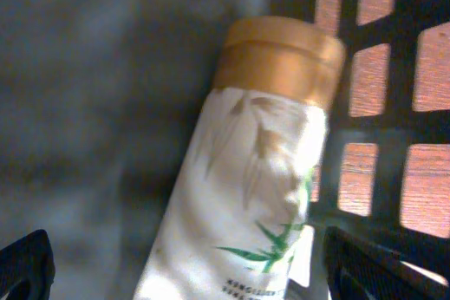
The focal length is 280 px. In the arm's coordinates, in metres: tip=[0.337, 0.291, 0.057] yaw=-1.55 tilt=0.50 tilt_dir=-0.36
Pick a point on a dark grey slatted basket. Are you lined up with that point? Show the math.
Dark grey slatted basket: at (401, 127)
Spot straight below the gripper: (184, 242)
Gap right in the picture ≈ 0.066 m
Gap up in the picture ≈ 0.040 m
Picture right, in the arm's axes = (cos(yaw), sin(yaw)) = (cos(-1.55), sin(-1.55)) = (0.021, -1.000)
Picture up, in the arm's axes = (-sin(yaw), cos(yaw)) = (1.000, 0.021)
Move = gap right * picture right + gap up * picture up = 0.066 * (0.021, -1.000) + 0.040 * (1.000, 0.021) = (0.041, -0.065) m
New position = tip + move = (0.337, 0.291) + (0.041, -0.065) = (0.378, 0.226) m
Distance to move = sqrt(0.041^2 + (-0.065)^2) = 0.077 m
Lined up (within 0.02 m)? 0.077 >= 0.02, so no
